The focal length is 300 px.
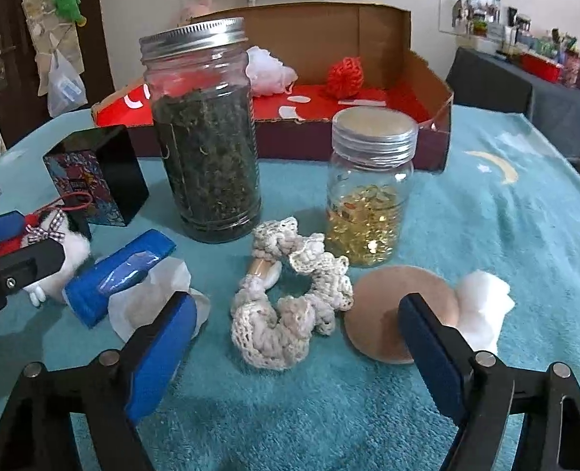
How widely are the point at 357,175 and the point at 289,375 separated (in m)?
0.09

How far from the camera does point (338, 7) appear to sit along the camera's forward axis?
1.130 feet

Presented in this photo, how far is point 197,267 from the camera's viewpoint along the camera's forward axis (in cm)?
17.0

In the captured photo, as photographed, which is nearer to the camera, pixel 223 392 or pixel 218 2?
pixel 223 392

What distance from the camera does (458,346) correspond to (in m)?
0.07

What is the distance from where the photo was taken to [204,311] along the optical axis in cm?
12.8

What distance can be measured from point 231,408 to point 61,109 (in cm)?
151.6

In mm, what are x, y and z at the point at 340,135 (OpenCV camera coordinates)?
(22, -44, 125)

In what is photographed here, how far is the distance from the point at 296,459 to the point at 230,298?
0.09m

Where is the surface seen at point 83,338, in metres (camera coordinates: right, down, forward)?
(-0.114, 0.059, 0.130)

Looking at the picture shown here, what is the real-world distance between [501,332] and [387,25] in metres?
0.43

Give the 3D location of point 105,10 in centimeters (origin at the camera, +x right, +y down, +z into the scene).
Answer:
(-106.2, -124.6, 108.1)

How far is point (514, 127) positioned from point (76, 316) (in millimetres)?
534

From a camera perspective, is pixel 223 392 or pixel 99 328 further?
pixel 99 328

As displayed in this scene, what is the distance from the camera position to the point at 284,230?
15.0 centimetres

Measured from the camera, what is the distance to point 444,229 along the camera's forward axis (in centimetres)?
18.1

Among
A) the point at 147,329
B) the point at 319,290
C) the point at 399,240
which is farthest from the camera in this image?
the point at 399,240

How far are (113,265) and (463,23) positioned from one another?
4.731ft

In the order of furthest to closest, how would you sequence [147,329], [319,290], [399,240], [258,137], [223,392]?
[258,137] > [399,240] > [319,290] > [223,392] > [147,329]

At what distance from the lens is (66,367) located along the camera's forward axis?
11.5cm

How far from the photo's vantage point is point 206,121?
5.33 inches

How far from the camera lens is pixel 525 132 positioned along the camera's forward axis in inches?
12.14
